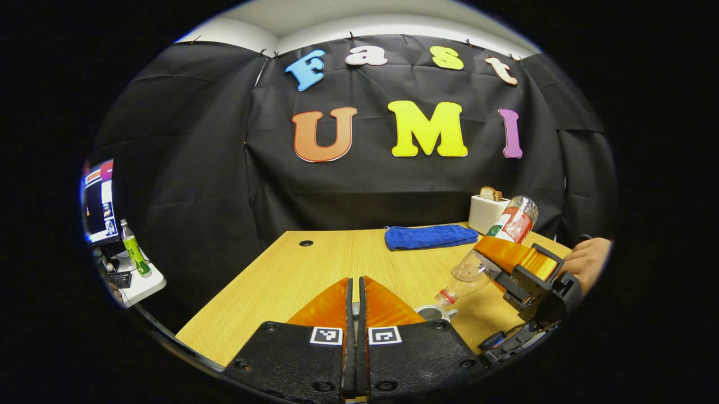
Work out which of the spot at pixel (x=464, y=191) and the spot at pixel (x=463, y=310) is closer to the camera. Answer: That would be the spot at pixel (x=463, y=310).
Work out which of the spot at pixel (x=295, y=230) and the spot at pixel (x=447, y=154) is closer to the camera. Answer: That would be the spot at pixel (x=447, y=154).
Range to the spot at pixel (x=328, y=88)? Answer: It's roughly 70.9 cm from the lens.
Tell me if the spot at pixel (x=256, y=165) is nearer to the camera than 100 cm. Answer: yes
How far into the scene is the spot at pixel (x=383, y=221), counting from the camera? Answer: The spot at pixel (x=383, y=221) sits about 74.9 cm away.
